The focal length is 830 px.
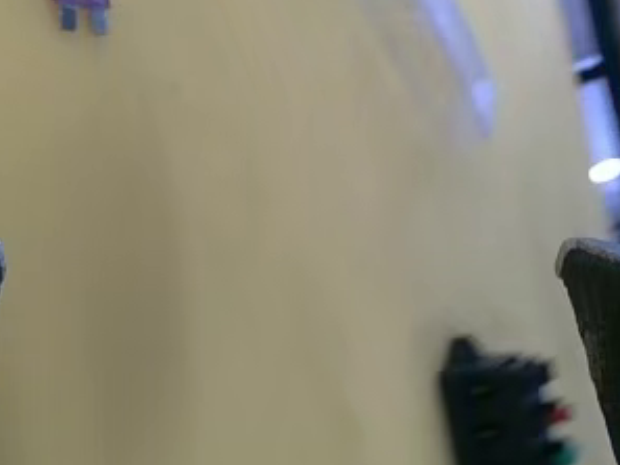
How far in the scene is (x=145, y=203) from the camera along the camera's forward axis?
0.609 ft

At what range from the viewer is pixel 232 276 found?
0.210 m

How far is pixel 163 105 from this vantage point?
0.200m

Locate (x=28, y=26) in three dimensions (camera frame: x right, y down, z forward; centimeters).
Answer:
(-6.0, -4.4, 16.6)

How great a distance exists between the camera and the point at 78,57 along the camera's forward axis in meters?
0.177

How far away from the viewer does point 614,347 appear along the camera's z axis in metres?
0.095

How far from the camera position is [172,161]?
0.198m

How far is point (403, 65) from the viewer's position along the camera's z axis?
14.02 inches

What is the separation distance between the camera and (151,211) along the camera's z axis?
0.186 m

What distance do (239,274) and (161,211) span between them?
0.032m

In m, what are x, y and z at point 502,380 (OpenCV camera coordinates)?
(0.067, 0.052, 0.304)

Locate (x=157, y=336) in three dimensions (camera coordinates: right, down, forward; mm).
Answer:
(-34, 23, 178)

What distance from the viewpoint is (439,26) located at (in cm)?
36.0
